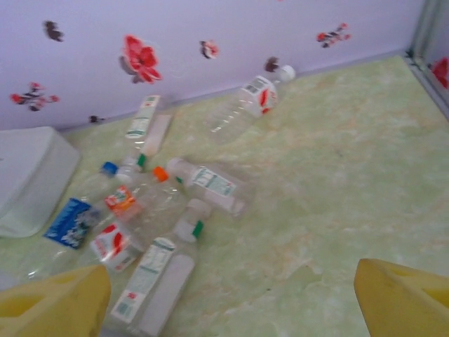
width of the white-capped bottle at (257, 97) in scene (cm): 6.7
the white-capped bottle at (257, 97) overall length (cm): 22.4
the white-capped bottle at (257, 97) distance from viewpoint (cm): 52.3
